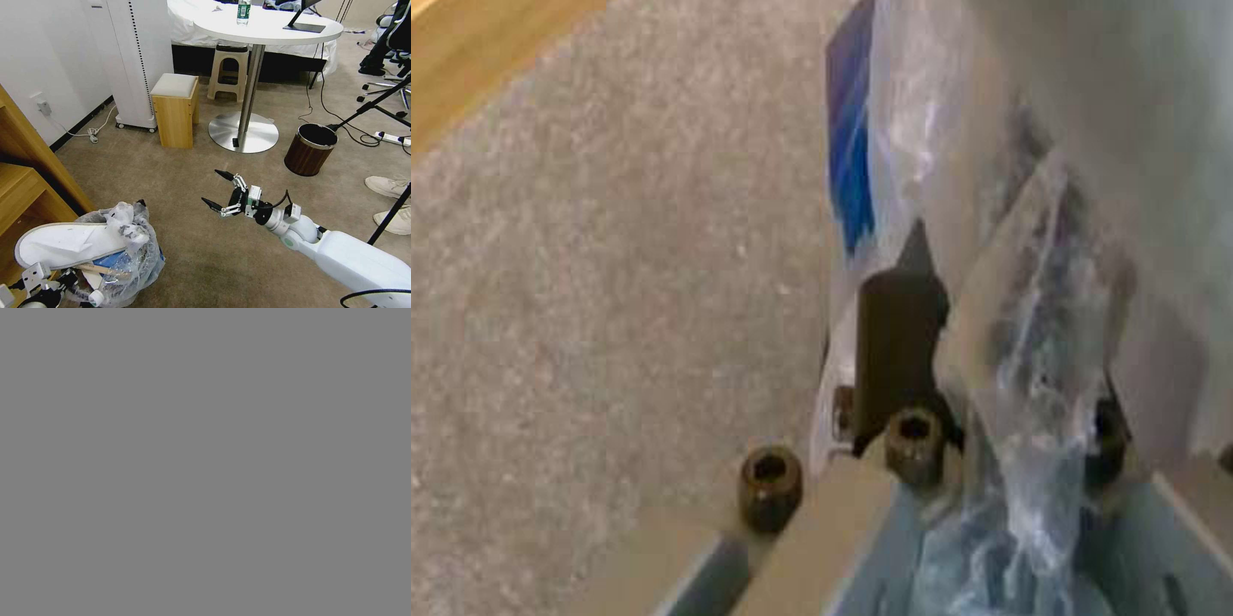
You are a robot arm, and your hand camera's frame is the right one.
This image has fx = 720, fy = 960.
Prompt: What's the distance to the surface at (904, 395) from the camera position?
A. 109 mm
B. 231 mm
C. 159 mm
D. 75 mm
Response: A.

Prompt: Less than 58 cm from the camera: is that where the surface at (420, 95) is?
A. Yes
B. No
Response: A.

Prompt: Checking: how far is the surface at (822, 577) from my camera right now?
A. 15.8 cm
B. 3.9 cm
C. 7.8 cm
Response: C.

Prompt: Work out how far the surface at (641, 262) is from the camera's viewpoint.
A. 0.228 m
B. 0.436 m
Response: B.

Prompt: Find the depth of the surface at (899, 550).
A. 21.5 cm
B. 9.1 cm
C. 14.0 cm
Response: B.

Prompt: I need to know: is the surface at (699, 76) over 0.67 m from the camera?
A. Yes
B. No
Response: B.

